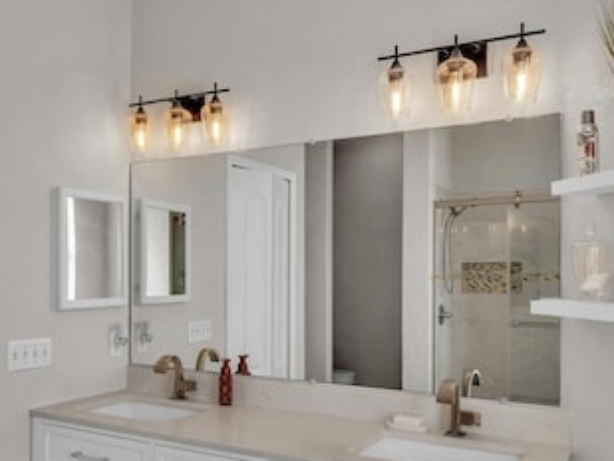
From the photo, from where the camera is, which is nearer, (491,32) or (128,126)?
(491,32)

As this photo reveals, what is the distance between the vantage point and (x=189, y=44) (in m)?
2.91

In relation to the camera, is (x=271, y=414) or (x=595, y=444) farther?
(x=271, y=414)

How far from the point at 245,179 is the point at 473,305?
1.09 metres

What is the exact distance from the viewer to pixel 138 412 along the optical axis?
2.67m

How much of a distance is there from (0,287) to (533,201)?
1.93 metres

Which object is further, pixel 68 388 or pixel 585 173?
pixel 68 388

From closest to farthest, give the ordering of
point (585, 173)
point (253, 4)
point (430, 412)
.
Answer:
point (585, 173), point (430, 412), point (253, 4)

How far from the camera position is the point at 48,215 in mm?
2561

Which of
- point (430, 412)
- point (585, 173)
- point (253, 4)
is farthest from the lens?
point (253, 4)

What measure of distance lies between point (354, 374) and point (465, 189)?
2.63 ft

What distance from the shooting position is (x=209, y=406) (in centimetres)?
263

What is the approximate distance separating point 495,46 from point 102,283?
6.02 feet

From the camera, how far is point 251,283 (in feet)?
8.85

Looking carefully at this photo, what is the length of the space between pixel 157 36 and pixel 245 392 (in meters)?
1.67

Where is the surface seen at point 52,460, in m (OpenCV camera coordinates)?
(-0.99, 0.89, 2.36)

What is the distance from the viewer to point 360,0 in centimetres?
255

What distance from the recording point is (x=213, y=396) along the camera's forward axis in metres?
2.73

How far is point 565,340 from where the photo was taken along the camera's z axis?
2087 mm

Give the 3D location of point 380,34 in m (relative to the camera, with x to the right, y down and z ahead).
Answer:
(0.27, -0.73, 2.51)

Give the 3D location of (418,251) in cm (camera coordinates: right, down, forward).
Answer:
(40, 8, 237)

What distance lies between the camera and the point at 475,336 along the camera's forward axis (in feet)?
7.39

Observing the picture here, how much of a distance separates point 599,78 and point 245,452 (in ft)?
5.11
